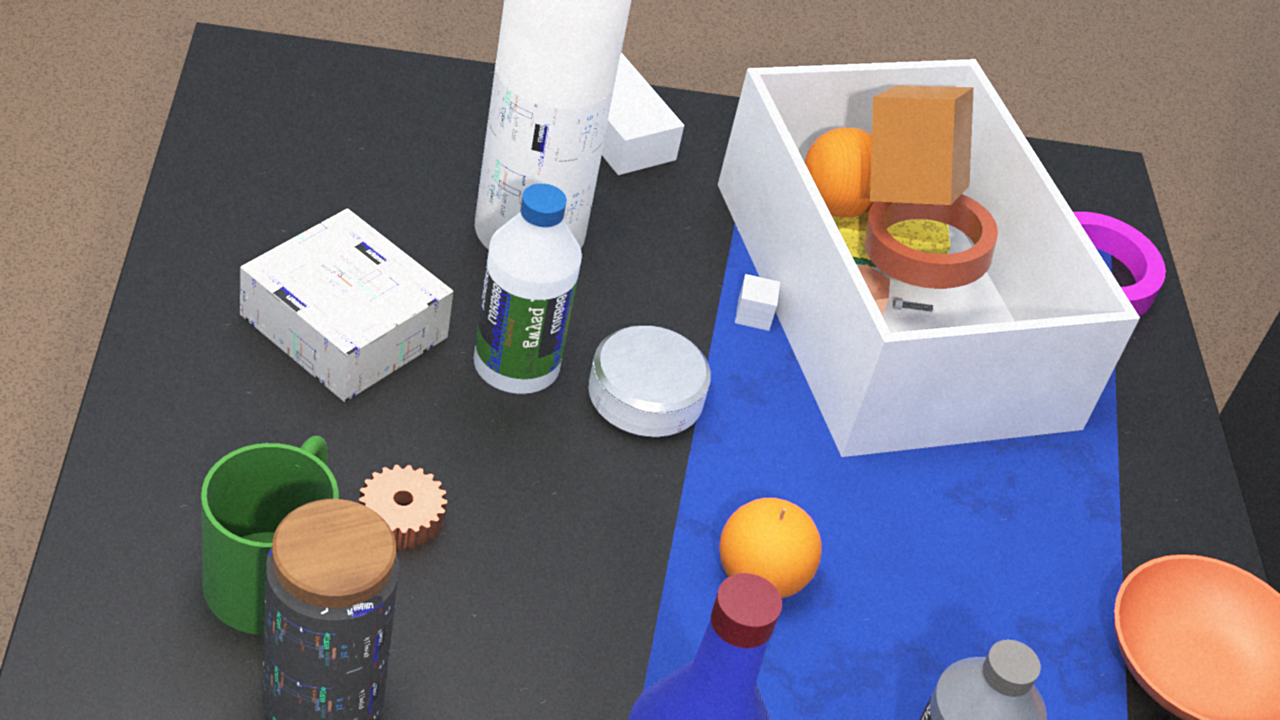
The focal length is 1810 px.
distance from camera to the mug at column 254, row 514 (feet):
3.8
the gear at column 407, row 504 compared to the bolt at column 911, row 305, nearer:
gear
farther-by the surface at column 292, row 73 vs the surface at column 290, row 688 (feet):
1.6
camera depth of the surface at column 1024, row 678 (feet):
3.3
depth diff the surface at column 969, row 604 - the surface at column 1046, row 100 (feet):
-5.2
